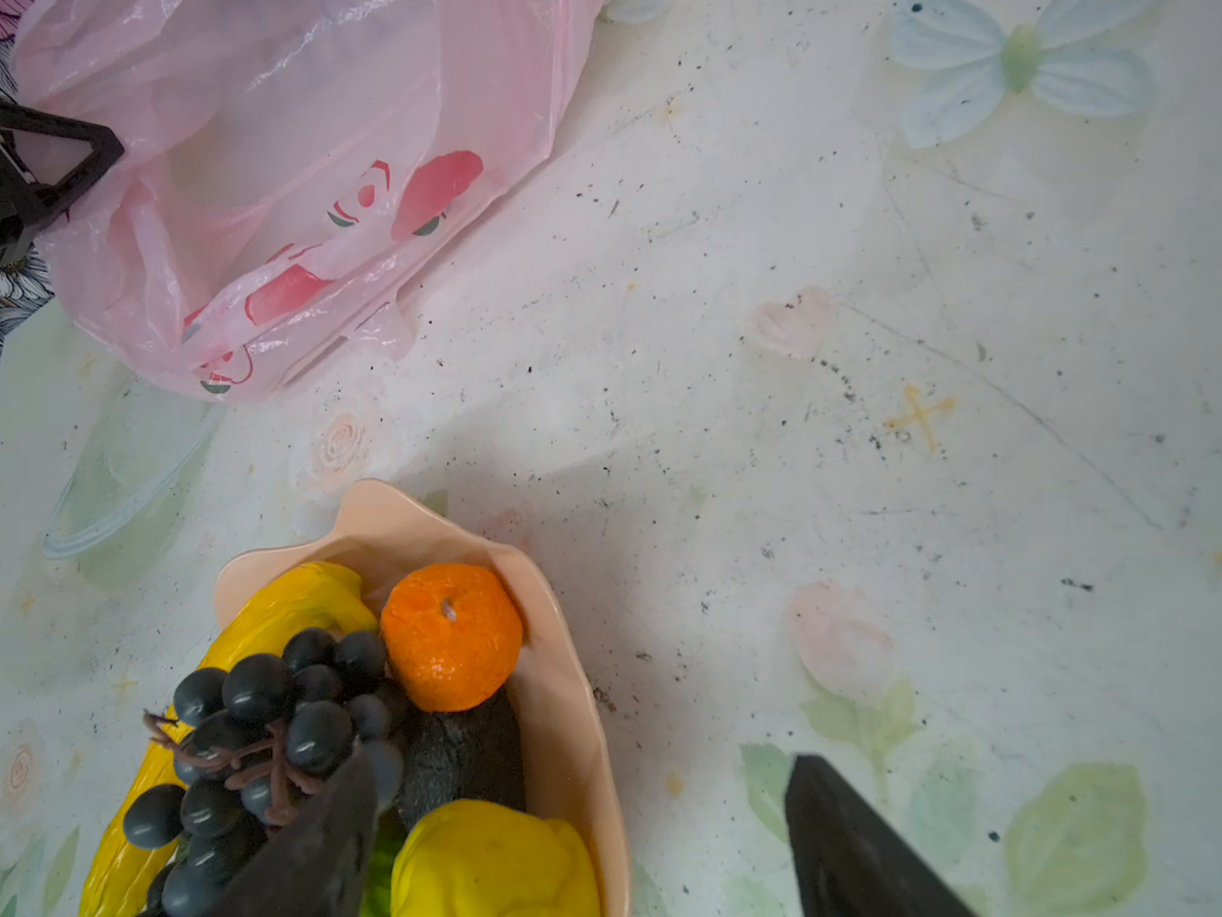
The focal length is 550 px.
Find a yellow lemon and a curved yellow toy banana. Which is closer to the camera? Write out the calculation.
Yellow lemon: at (492, 872), depth ≈ 16.4 cm
Curved yellow toy banana: at (312, 599), depth ≈ 23.7 cm
Compare the depths: 16.4 < 23.7
Closer: yellow lemon
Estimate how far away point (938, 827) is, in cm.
19.0
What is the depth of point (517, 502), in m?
0.292
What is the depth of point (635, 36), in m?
0.332
